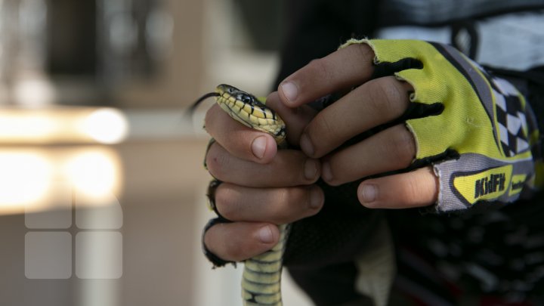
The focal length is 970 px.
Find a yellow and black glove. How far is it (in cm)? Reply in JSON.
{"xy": [463, 122], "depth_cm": 38.6}
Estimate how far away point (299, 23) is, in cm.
55.5
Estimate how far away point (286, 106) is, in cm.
39.3
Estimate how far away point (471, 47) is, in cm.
47.7
